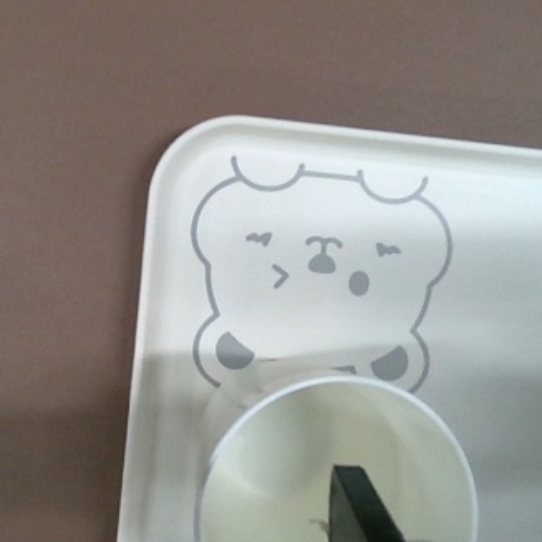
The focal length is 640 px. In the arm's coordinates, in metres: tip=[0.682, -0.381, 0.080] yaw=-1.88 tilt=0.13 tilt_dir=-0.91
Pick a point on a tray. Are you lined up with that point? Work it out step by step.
Tray: pixel (519, 287)
Going straight down, the gripper lands at: (139, 425)
Error right in the image ≈ 0.154 m
Error up in the image ≈ 0.049 m
Image right, in the arm's axes = (cos(yaw), sin(yaw)) = (cos(-1.88), sin(-1.88)) = (-0.304, -0.953)
Image up, in the arm's axes = (-sin(yaw), cos(yaw)) = (0.953, -0.304)
Move = error right · image right + error up · image up = 0.154 · (-0.304, -0.953) + 0.049 · (0.953, -0.304) = (0.000, -0.162) m
New position = tip + move = (0.682, -0.381) + (0.000, -0.162) = (0.682, -0.543) m
Distance to move = √(0.000² + (-0.162)²) = 0.162 m
Lined up (within 0.02 m)? 0.162 ≥ 0.02, so no
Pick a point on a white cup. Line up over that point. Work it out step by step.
White cup: pixel (277, 441)
Going straight down, the gripper lands at: (139, 425)
Error right in the image ≈ 0.053 m
Error up in the image ≈ -0.008 m
Image right, in the arm's axes = (cos(yaw), sin(yaw)) = (cos(-1.88), sin(-1.88)) = (-0.304, -0.953)
Image up, in the arm's axes = (-sin(yaw), cos(yaw)) = (0.953, -0.304)
Move = error right · image right + error up · image up = 0.053 · (-0.304, -0.953) + (-0.008) · (0.953, -0.304) = (-0.024, -0.048) m
New position = tip + move = (0.682, -0.381) + (-0.024, -0.048) = (0.658, -0.429) m
Distance to move = √((-0.024)² + (-0.048)²) = 0.054 m
Lined up to begin with (within 0.02 m)? 0.054 ≥ 0.02, so no
